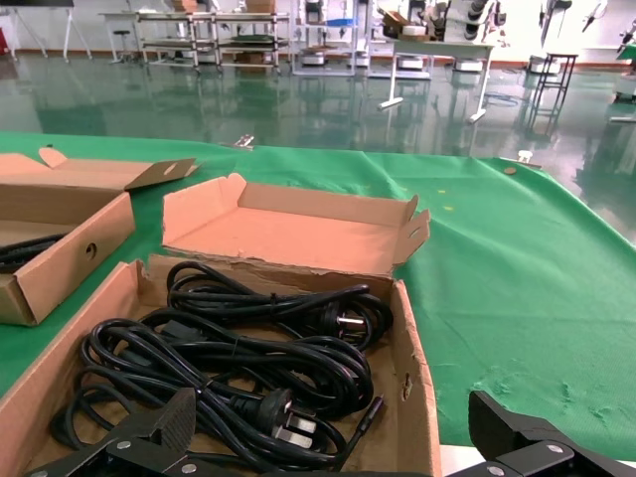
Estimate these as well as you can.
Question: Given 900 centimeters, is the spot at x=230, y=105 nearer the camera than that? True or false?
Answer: true

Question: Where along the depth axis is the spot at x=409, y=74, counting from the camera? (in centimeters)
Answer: It's about 426.4 centimeters away.

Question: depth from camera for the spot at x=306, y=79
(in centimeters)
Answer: Roughly 449.3 centimeters.

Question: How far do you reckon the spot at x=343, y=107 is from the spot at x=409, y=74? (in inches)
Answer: Around 49.0 inches, point to point.

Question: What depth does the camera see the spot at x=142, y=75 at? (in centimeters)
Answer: About 468.4 centimeters.

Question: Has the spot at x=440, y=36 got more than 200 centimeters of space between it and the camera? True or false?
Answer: true

